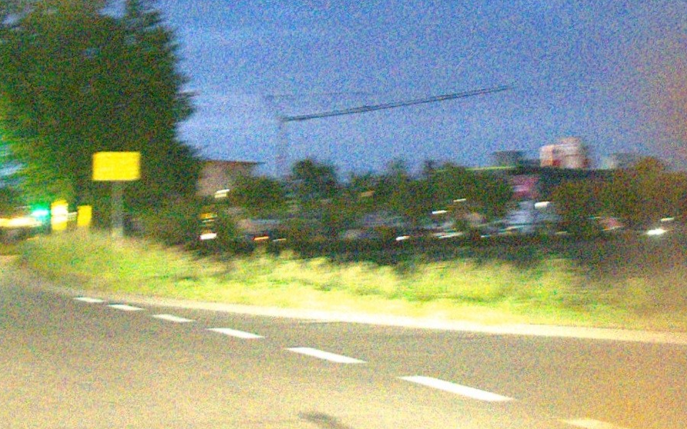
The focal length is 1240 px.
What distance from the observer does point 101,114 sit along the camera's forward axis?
39558mm

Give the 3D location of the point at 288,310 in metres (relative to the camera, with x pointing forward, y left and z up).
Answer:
(19.13, 0.85, -1.41)

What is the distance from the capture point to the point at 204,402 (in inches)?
400

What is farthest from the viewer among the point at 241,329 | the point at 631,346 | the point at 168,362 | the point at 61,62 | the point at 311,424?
the point at 61,62

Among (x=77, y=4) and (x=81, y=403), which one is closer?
(x=81, y=403)

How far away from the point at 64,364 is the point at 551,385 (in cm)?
510

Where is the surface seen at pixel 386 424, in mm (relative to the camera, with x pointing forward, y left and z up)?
(8839, -302, -1417)

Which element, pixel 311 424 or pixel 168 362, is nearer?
pixel 311 424

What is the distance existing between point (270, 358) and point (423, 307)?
443 centimetres

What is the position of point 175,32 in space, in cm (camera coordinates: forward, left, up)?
(4039, 553, 568)

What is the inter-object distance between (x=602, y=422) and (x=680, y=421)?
0.53 metres

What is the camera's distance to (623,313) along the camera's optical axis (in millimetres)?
15847

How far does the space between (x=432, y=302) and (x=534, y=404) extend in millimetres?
7929

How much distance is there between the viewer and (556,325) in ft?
50.5

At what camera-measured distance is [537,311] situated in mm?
15965

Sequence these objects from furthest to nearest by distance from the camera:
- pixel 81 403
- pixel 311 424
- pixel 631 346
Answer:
pixel 631 346, pixel 81 403, pixel 311 424

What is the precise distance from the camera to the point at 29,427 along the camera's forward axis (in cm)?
896

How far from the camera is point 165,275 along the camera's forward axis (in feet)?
84.6

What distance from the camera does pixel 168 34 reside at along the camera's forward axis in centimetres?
4040

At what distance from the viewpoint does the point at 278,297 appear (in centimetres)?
1971

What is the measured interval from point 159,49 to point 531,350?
29.0 metres

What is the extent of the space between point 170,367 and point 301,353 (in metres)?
1.70

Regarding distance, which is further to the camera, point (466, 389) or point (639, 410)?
point (466, 389)
